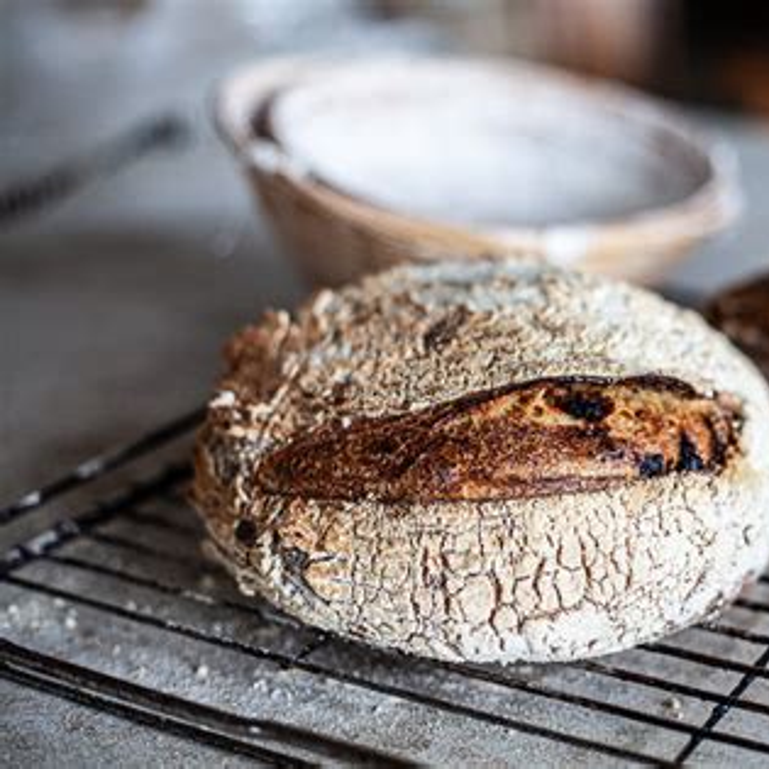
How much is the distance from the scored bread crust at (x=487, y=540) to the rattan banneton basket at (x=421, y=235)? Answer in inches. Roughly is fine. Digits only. 9
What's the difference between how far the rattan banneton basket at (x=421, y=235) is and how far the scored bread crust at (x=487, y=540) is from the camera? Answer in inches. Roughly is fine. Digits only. 8
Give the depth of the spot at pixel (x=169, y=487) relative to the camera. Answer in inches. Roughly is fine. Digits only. 37
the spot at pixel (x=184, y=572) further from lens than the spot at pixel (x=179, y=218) nope
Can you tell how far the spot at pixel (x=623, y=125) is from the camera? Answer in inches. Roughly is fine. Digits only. 46
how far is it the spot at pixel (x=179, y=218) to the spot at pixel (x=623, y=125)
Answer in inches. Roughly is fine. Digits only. 10
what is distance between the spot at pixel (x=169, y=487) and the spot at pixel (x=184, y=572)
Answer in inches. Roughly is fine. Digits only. 3
